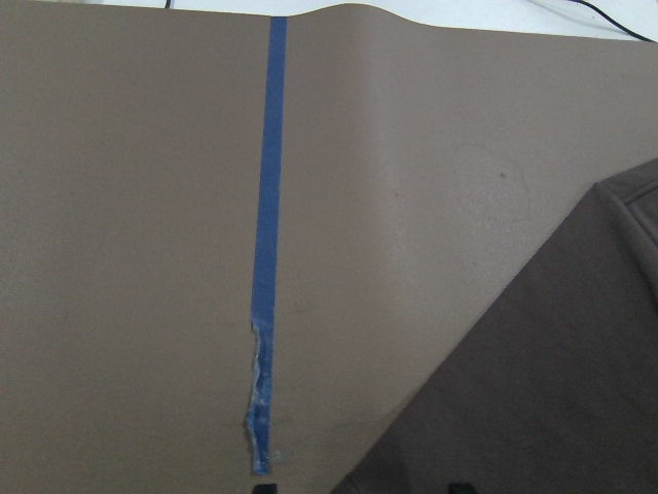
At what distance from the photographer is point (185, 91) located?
262mm

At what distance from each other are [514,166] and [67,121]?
0.235 m

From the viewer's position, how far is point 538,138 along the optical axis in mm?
267

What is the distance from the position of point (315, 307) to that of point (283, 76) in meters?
0.141

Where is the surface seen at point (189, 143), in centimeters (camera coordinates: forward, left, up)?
(24.5, 7.2, 5.5)

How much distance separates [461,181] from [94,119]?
0.633ft

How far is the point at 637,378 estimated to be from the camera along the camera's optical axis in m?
0.204

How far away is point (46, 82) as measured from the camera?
0.845 ft

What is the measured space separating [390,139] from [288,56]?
3.25 inches

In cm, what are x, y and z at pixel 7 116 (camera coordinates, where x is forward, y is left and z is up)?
(24.5, 16.5, 6.8)

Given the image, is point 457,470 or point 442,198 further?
point 442,198

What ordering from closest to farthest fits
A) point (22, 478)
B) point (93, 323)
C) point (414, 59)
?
point (22, 478), point (93, 323), point (414, 59)

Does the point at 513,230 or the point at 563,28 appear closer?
the point at 513,230

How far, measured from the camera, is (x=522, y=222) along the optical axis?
0.238m

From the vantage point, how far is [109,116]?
0.818 ft

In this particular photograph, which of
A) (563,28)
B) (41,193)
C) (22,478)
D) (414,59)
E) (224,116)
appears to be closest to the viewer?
(22,478)

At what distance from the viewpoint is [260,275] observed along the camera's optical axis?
0.213 meters

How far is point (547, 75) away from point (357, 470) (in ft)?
0.831

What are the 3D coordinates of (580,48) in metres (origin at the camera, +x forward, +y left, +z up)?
(0.308, -0.162, 0.130)

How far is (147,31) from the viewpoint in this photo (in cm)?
28.2

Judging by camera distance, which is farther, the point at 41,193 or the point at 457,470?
the point at 41,193

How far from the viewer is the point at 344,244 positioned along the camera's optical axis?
0.224 metres

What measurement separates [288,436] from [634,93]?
285 millimetres
